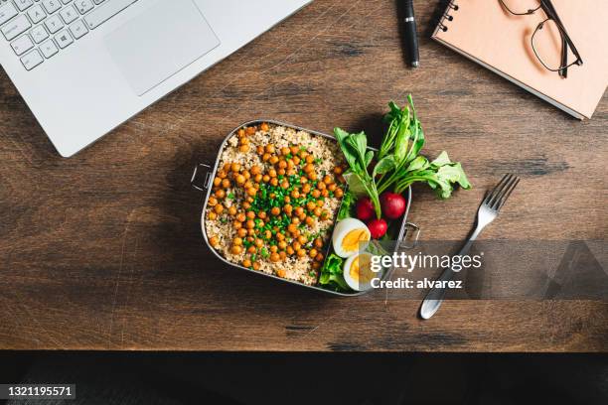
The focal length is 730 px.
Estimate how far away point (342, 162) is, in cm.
78.9
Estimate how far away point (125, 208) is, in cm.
81.1
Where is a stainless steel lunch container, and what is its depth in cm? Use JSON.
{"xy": [210, 173], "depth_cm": 79.2}
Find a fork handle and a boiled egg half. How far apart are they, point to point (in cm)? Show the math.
Fork handle: pixel (445, 276), depth ≈ 81.0 cm
Boiled egg half: pixel (359, 272), depth ≈ 77.0 cm
Difference across the image ≈ 10.0 cm
Depth difference = 81.0 - 77.0 = 4.0 cm
Straight-line distance = √(difference across the image² + depth difference²) = √(10.0² + 4.0²) = 10.8 cm
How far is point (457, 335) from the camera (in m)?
0.81
